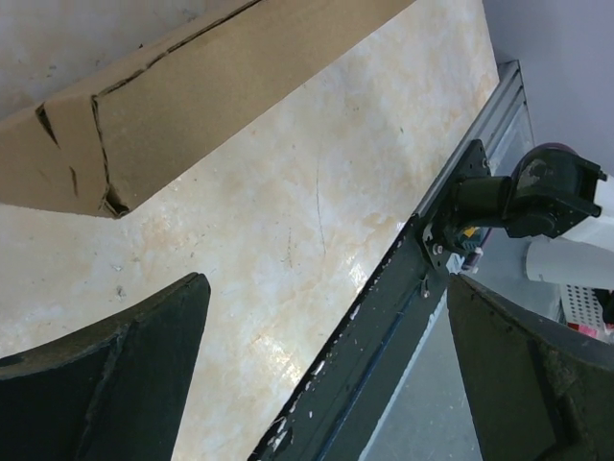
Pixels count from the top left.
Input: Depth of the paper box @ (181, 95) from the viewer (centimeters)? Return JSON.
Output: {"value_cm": 11.6}
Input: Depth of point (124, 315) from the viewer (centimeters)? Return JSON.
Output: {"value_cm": 10.4}
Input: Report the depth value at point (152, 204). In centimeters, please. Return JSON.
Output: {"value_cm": 25.0}
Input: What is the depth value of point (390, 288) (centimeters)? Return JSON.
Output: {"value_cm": 43.1}
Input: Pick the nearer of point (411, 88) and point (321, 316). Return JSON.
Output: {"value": "point (321, 316)"}
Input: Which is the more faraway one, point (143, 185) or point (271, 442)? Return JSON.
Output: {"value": "point (271, 442)"}
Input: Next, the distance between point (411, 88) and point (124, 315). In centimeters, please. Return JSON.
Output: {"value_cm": 41.2}
